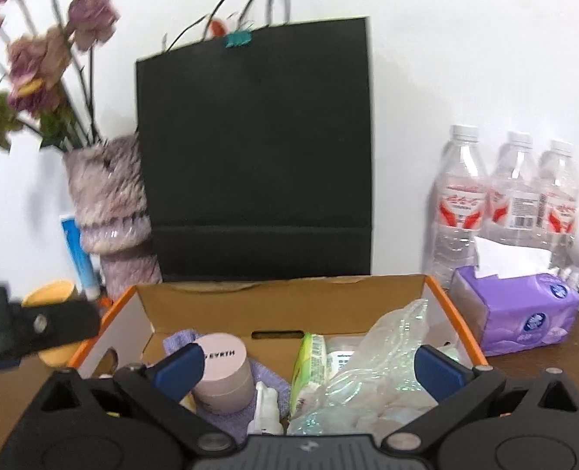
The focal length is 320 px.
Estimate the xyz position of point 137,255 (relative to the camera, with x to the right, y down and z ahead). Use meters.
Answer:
(-0.216, 0.025, 0.424)

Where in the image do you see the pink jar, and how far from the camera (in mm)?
[223,369], 238 mm

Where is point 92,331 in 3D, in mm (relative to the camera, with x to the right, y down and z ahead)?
(-88, 40, 119)

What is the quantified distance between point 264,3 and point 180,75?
0.170 m

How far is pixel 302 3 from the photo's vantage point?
33.9 centimetres

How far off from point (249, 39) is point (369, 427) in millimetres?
328

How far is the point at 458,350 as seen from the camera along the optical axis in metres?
0.226

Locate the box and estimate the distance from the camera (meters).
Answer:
(284,300), 0.334 meters

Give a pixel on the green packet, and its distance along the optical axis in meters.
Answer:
[312, 366], 0.232 meters

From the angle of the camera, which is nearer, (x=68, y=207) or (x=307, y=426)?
(x=307, y=426)

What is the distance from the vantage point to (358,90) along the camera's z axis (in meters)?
0.261

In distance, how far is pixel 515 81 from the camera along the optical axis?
31.1 centimetres

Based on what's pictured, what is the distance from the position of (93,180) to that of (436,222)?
1.424ft

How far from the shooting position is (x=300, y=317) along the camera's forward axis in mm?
341

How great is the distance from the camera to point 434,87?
346mm

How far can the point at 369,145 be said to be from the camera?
277 mm

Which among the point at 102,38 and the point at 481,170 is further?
the point at 481,170

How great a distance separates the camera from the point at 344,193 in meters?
0.299

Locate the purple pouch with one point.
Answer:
[263,374]

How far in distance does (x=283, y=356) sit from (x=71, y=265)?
56.3cm

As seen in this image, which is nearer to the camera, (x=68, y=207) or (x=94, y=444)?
(x=94, y=444)

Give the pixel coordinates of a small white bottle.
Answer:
[265, 409]

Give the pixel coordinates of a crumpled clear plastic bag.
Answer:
(379, 374)
